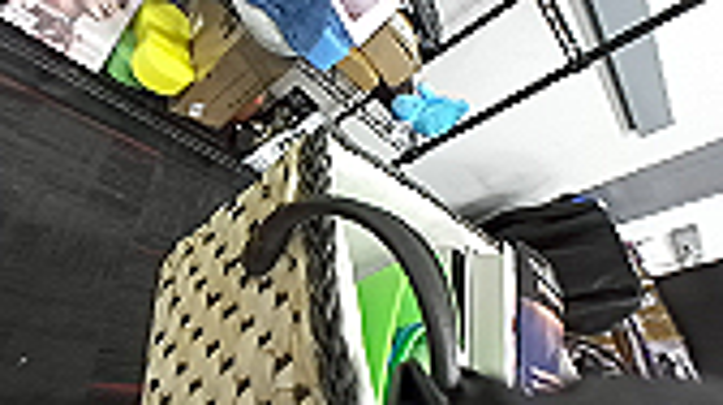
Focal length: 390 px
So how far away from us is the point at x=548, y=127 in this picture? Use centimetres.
155.6 cm
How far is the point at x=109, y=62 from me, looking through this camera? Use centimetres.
86.3 cm
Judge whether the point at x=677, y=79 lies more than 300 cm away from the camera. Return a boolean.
False
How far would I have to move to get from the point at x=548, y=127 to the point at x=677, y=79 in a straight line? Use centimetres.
42.3 cm
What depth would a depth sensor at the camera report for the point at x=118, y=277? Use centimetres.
92.1 cm
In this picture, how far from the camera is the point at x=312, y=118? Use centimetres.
99.6 cm
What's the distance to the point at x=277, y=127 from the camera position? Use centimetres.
102.0 cm
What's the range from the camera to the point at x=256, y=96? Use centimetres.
103.9 cm
